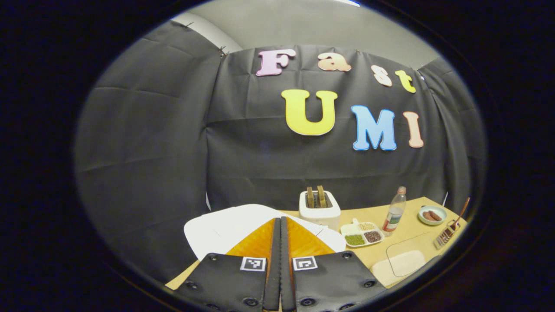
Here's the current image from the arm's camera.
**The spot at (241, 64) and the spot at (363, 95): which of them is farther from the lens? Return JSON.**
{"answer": "spot at (241, 64)"}

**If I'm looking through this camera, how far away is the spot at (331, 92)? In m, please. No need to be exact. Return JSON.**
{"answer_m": 0.73}

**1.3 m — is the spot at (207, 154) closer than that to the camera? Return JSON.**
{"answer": true}

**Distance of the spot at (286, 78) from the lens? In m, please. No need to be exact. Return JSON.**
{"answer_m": 0.79}

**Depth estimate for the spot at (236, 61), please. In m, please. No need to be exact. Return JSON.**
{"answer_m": 0.86}

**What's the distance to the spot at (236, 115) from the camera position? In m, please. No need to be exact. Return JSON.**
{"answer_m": 0.84}

